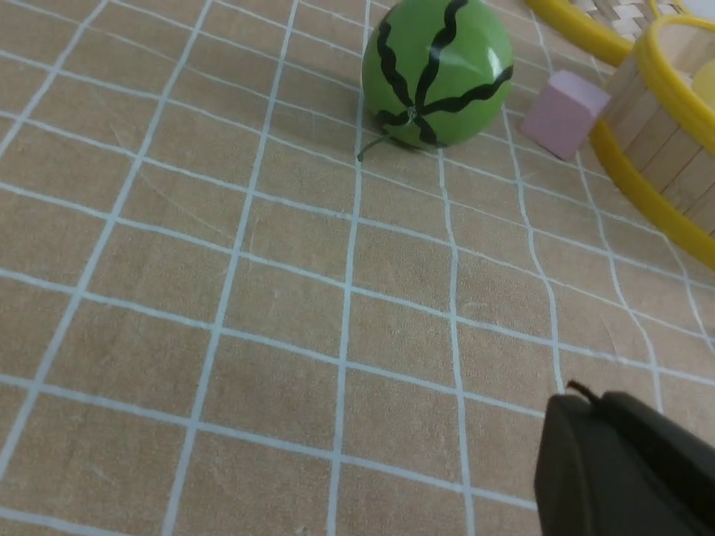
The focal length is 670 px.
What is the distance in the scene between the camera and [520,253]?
0.334m

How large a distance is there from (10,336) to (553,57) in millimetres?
447

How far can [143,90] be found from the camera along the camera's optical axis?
305mm

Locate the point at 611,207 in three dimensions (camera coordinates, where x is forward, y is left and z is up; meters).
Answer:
(0.400, -0.147, 0.035)

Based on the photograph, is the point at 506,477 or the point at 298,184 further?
the point at 298,184

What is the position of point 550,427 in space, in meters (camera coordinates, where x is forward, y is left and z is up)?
(0.112, -0.032, -0.026)

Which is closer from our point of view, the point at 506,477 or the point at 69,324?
the point at 69,324

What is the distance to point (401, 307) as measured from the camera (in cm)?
27.6

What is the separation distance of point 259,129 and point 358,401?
0.485 ft

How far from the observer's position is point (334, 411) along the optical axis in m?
0.229

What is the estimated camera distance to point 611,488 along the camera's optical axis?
90 millimetres

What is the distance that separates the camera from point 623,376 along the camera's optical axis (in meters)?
0.298

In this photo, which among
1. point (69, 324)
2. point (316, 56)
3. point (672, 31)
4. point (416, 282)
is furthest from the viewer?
point (672, 31)

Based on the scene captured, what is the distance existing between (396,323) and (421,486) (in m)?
0.068

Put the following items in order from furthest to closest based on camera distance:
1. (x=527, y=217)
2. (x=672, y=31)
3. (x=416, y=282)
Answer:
(x=672, y=31) → (x=527, y=217) → (x=416, y=282)

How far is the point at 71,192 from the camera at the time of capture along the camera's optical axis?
24.8 centimetres

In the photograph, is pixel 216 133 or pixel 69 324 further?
pixel 216 133

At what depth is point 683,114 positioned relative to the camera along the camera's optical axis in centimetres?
38.4

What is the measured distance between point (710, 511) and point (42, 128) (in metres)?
0.261

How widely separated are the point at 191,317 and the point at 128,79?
0.137 meters

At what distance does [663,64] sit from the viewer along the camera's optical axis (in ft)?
1.316

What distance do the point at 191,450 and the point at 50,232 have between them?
0.095 m

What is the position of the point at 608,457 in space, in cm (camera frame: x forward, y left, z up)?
(9.6, -3.5, -2.7)
